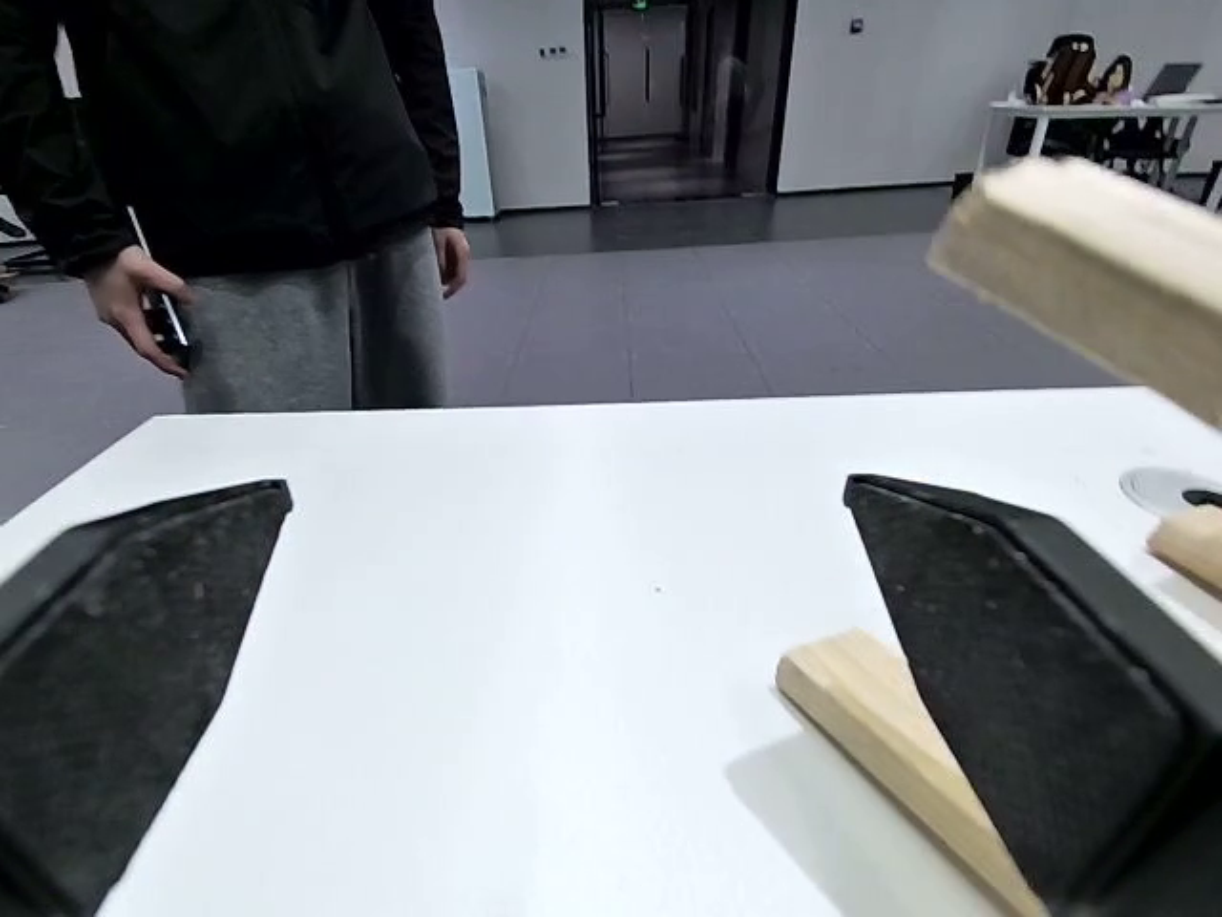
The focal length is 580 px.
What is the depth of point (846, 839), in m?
0.20
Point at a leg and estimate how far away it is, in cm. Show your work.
Position in the image: (396, 281)
Opposite edges: (353, 320), (441, 318)
Size in the image = sqrt((441 - 353)^2 + (320 - 318)^2) = 88 px
Physical size: about 11.2 cm
Distance = focal length * physical size / size in the image = 580 * 11.2 / 88 = 73.8 cm
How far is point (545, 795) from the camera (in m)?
0.22
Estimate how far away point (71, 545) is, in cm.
6.3
